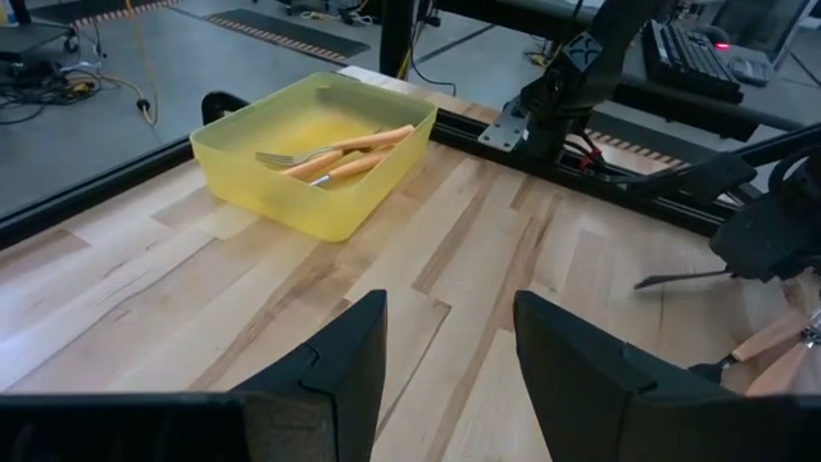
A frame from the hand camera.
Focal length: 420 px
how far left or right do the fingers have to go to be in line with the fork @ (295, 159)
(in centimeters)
Left: 15.7 centimeters
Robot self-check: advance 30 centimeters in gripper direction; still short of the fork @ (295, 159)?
Yes
